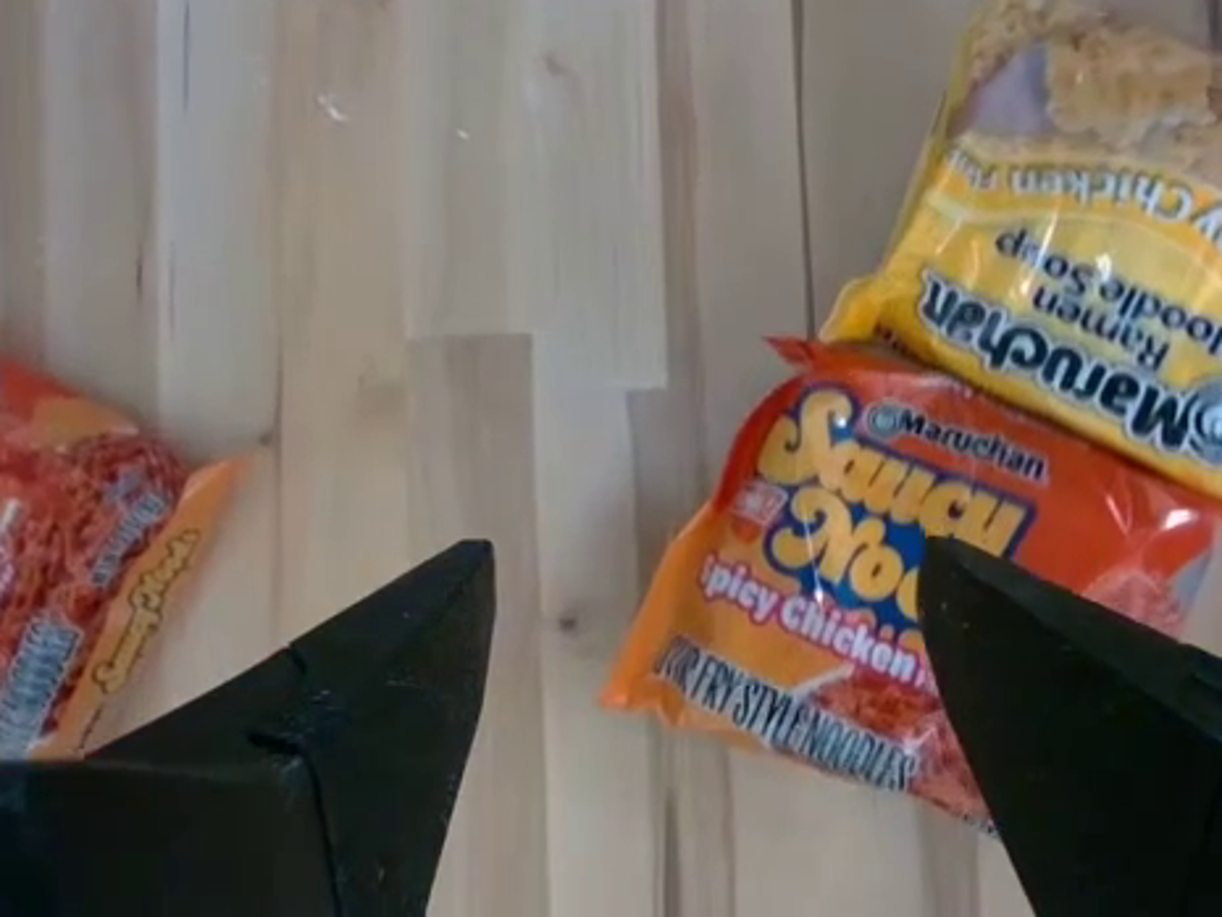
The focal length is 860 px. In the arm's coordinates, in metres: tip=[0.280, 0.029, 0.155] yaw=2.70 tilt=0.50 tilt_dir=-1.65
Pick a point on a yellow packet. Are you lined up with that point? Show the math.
Yellow packet: pixel (1152, 342)
Spot straight below the gripper: (767, 557)
Error right in the picture ≈ 0.100 m
Error up in the picture ≈ 0.056 m
Picture right, in the arm's axes = (cos(yaw), sin(yaw)) = (cos(2.70), sin(2.70)) = (-0.904, 0.427)
Picture up, in the arm's axes = (-sin(yaw), cos(yaw)) = (-0.427, -0.904)
Move = error right * picture right + error up * picture up = 0.100 * (-0.904, 0.427) + 0.056 * (-0.427, -0.904) = (-0.114, -0.008) m
Goal = tip + move = (0.280, 0.029) + (-0.114, -0.008) = (0.166, 0.021) m
Length of the move = sqrt((-0.114)^2 + (-0.008)^2) = 0.114 m
Lined up (within 0.02 m)? 0.114 >= 0.02, so no
